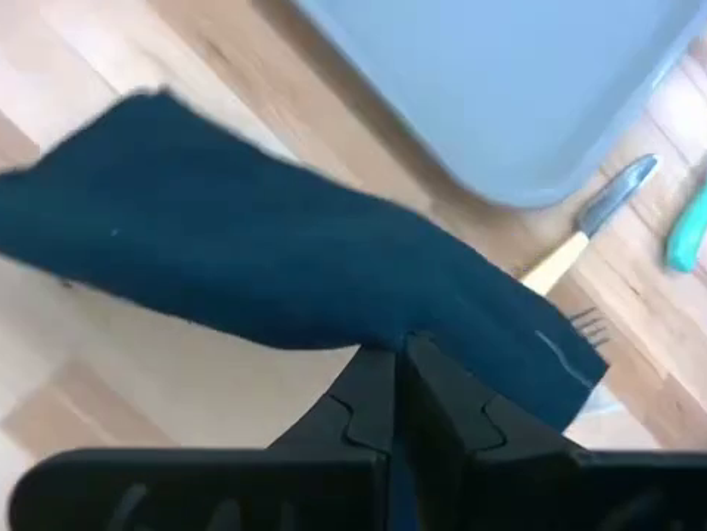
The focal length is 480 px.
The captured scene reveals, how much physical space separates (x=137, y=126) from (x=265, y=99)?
75 mm

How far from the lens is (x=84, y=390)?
202 millimetres

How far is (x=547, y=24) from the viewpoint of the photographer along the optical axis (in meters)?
0.332

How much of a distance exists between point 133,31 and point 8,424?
0.613ft

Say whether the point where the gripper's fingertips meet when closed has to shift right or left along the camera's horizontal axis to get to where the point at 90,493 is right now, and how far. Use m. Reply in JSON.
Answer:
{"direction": "left", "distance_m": 0.029}

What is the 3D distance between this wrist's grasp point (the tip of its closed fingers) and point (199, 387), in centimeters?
14.0

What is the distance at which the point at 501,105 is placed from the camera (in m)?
0.307

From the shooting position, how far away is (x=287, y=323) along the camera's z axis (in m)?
0.141

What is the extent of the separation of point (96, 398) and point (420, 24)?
269mm

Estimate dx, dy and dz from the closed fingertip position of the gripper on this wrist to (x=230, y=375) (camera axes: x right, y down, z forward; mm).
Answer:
(-67, 32, 115)

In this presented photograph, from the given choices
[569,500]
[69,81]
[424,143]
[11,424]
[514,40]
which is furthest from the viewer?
[514,40]

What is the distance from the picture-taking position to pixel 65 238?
0.159 metres

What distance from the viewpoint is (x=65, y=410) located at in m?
0.199

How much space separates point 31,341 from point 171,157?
97mm

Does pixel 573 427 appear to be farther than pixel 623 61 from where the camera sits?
No

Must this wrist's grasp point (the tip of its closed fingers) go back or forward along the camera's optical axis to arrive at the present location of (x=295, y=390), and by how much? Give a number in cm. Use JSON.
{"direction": "forward", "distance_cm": 12.5}

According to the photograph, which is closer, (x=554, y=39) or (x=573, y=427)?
(x=573, y=427)

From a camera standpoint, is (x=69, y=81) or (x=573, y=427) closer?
(x=69, y=81)

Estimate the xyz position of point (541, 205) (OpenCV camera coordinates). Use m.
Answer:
(0.108, -0.034, 0.279)

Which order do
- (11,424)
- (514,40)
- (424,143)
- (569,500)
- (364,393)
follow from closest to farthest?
(569,500) → (364,393) → (11,424) → (424,143) → (514,40)

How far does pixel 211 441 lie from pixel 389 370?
0.161 meters

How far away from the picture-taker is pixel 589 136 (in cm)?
31.3

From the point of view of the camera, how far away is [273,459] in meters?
0.036

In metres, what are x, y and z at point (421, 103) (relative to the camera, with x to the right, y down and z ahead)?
(0.040, -0.095, 0.284)

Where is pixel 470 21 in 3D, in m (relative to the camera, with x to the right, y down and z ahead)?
(0.075, -0.156, 0.308)

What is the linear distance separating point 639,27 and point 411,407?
1.318 feet

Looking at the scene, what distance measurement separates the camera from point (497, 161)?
297mm
